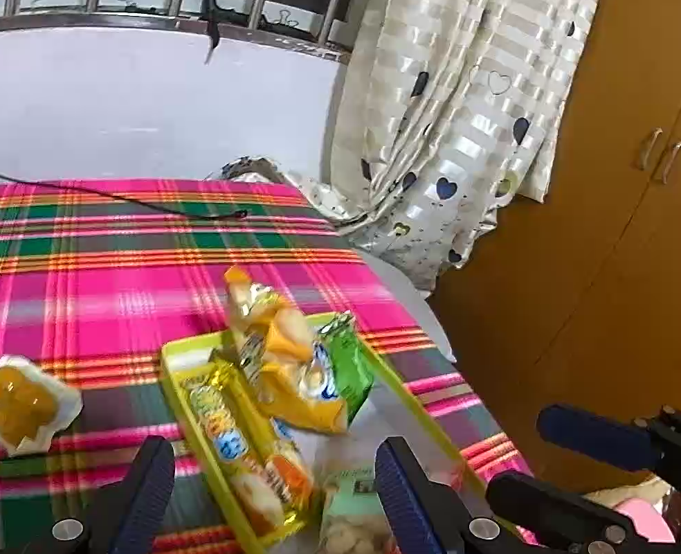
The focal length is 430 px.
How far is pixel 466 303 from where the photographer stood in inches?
44.05

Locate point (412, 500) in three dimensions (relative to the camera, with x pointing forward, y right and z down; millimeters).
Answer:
(85, 18, 49)

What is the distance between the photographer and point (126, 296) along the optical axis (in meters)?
0.330

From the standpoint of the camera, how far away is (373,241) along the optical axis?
0.979m

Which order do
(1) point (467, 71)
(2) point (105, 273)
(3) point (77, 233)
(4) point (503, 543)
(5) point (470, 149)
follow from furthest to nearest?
(5) point (470, 149) → (1) point (467, 71) → (3) point (77, 233) → (2) point (105, 273) → (4) point (503, 543)

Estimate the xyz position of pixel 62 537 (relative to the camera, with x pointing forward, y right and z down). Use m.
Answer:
(0.059, -0.054, 0.051)

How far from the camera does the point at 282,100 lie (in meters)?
0.760

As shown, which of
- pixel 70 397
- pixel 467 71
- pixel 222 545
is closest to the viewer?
pixel 222 545

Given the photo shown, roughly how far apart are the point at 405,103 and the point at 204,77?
371mm

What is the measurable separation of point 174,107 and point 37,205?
35.0cm

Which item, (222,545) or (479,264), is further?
(479,264)

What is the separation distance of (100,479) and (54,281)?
0.199 m

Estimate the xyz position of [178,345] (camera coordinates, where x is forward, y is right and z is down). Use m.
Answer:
(0.262, -0.106, 0.044)

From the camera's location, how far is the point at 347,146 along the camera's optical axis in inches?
31.53

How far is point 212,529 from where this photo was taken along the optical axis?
199 millimetres

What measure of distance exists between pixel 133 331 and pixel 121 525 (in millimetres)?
261

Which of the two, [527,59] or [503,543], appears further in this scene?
[527,59]

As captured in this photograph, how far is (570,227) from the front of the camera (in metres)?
0.878

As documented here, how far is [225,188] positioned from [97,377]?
37.3 cm

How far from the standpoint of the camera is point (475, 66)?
0.730 m

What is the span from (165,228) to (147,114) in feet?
1.130

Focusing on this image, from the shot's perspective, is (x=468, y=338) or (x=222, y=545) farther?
(x=468, y=338)

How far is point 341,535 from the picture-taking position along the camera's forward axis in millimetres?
181
